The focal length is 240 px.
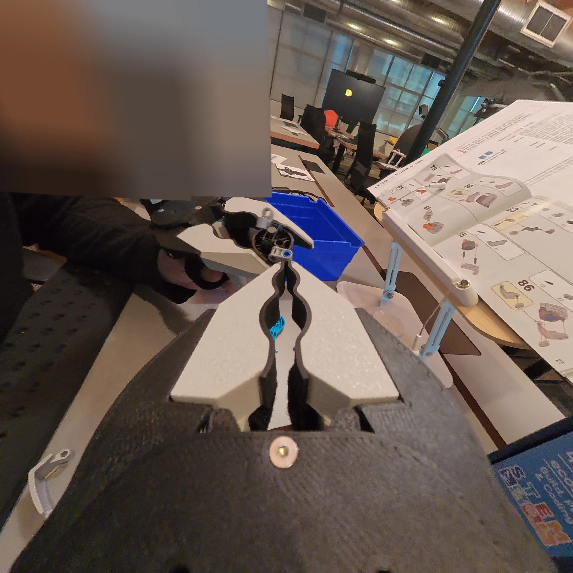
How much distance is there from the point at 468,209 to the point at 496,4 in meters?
0.891

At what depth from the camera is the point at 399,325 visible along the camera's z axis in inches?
17.28

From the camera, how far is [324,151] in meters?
4.240

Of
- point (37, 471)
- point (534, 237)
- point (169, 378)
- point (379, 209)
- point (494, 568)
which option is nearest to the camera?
point (494, 568)

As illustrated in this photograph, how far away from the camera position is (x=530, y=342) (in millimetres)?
206

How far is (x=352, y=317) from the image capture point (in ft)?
0.299

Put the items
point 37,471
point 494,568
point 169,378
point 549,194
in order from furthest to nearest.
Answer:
point 549,194
point 37,471
point 169,378
point 494,568

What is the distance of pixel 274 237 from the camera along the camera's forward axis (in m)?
0.163

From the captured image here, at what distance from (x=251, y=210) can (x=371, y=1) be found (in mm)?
6470

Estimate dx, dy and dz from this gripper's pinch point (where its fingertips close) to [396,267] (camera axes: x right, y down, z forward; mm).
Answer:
(204, -20, 295)

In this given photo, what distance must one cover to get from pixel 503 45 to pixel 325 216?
22.148 ft

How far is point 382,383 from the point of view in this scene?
6.8 centimetres

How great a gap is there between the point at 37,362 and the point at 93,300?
9.3 centimetres

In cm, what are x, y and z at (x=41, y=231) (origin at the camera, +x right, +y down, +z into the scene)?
(-32.7, -7.3, 32.0)

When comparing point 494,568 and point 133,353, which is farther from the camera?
point 133,353

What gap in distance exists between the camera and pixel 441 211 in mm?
337

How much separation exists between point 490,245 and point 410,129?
3314 millimetres

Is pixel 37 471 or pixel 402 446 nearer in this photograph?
pixel 402 446

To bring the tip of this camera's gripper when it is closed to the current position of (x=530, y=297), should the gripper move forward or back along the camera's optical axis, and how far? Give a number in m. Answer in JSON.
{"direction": "forward", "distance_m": 0.073}

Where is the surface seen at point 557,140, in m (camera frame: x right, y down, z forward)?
(0.362, -0.195, 0.321)

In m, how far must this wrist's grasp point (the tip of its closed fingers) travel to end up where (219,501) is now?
0.122

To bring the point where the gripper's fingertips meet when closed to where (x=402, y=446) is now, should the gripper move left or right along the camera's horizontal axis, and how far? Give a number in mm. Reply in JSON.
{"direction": "right", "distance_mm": 24}

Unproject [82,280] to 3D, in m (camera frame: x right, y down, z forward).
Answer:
(-0.284, -0.009, 0.334)

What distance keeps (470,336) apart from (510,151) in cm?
33.0

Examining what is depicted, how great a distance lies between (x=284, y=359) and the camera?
339mm

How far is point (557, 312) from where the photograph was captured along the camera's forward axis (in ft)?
0.684

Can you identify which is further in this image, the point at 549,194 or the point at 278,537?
the point at 549,194
